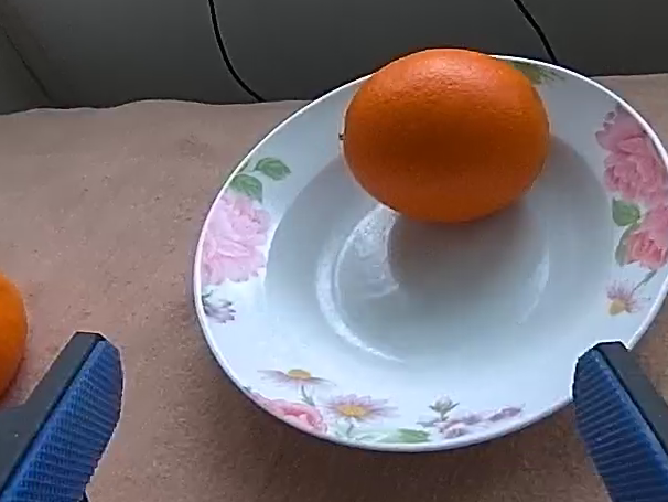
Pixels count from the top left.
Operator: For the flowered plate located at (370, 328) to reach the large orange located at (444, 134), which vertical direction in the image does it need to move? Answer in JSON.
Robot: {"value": "up"}
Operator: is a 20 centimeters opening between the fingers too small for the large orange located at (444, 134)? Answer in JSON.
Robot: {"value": false}
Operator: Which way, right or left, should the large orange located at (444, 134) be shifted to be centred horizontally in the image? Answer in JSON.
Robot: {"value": "left"}
